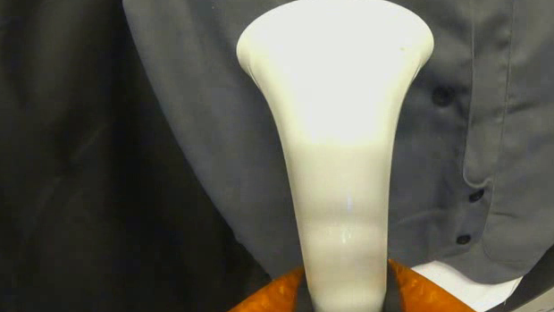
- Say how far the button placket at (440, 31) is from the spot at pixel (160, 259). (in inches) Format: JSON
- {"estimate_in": 41.2}
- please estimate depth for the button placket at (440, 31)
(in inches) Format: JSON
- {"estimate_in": 6.3}
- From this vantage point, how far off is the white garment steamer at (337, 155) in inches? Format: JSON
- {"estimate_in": 4.2}
